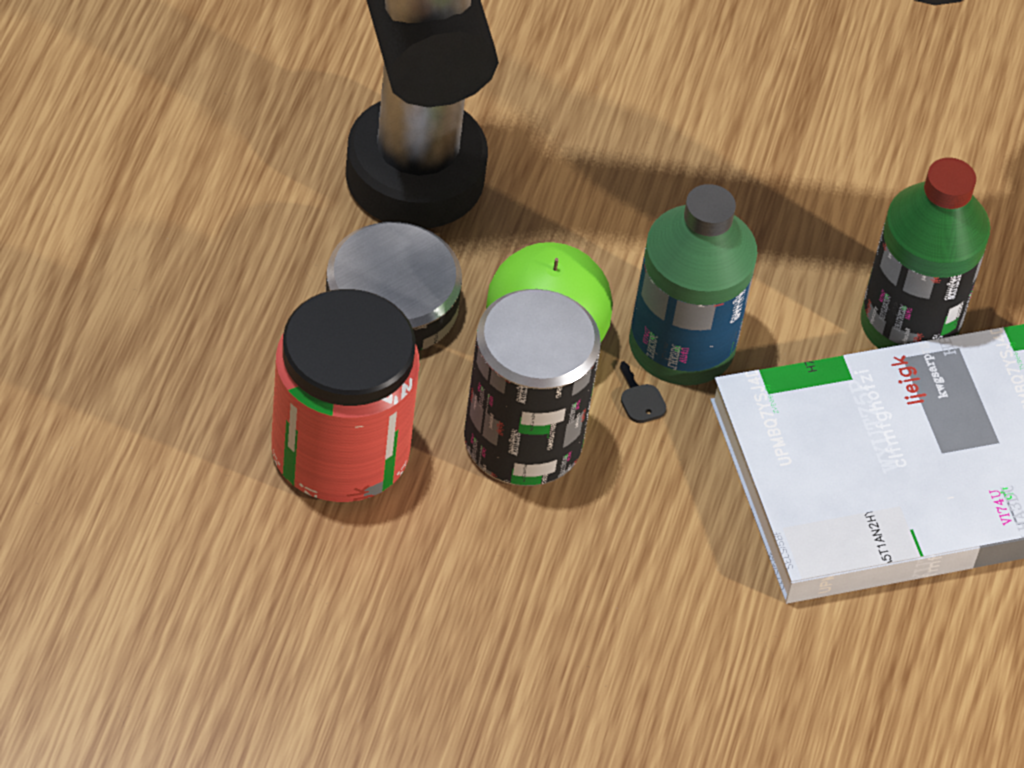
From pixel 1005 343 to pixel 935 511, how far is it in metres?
0.142

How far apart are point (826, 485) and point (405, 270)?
0.973 feet

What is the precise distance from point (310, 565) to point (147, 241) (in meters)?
0.266

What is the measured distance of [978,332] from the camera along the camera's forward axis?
2275 millimetres

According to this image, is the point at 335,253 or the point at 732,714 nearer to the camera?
the point at 732,714

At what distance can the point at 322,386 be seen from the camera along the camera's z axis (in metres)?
2.095

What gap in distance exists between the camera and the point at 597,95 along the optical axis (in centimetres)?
239.6

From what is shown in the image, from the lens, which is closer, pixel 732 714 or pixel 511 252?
pixel 732 714

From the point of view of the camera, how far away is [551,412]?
2139 millimetres

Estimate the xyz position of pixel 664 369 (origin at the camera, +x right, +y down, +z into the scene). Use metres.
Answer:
(0.096, -0.009, 2.251)

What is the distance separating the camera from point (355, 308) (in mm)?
2130

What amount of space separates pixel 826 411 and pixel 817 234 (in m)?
0.162

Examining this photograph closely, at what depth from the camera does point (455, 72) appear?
7.231 feet

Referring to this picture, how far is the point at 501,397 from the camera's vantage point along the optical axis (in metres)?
2.135

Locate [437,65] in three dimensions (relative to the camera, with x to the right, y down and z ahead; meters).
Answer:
(-0.046, -0.195, 2.195)

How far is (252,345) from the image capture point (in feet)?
7.378
